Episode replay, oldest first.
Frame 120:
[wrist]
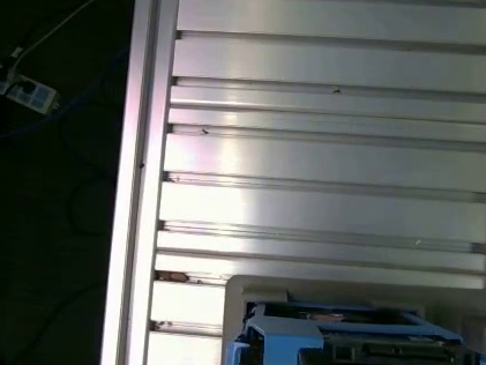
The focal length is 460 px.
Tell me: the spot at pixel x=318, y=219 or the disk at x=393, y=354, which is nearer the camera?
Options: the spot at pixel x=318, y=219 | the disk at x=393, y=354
the disk at x=393, y=354
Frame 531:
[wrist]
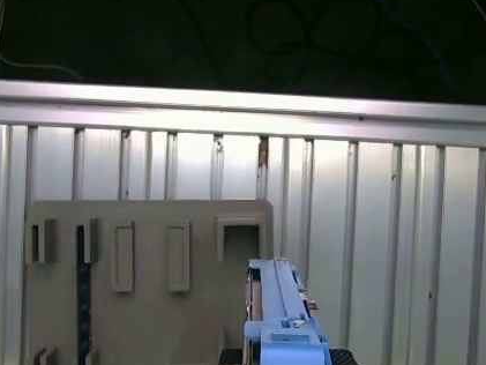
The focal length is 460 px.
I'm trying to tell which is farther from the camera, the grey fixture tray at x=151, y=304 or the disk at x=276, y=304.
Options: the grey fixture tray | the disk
the grey fixture tray
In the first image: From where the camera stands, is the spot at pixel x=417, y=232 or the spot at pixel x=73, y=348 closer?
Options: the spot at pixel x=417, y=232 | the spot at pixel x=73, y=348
the spot at pixel x=417, y=232
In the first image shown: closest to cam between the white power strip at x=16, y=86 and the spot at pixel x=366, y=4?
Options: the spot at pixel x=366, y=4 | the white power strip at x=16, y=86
the spot at pixel x=366, y=4
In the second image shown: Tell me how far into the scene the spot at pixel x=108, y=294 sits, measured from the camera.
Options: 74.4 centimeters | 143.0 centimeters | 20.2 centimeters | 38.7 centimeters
38.7 centimeters
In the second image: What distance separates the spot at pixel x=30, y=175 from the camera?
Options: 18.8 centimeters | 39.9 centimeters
39.9 centimeters
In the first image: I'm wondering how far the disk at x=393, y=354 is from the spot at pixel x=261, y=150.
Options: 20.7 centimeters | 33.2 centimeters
20.7 centimeters
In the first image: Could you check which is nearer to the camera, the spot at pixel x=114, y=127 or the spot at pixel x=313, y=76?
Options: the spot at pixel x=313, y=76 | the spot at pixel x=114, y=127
the spot at pixel x=313, y=76
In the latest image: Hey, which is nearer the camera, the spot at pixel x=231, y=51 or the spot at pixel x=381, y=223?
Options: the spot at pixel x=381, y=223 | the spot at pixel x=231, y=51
the spot at pixel x=381, y=223
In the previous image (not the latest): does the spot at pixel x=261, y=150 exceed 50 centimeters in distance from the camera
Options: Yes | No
No
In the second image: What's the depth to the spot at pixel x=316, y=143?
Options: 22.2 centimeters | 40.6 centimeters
40.6 centimeters
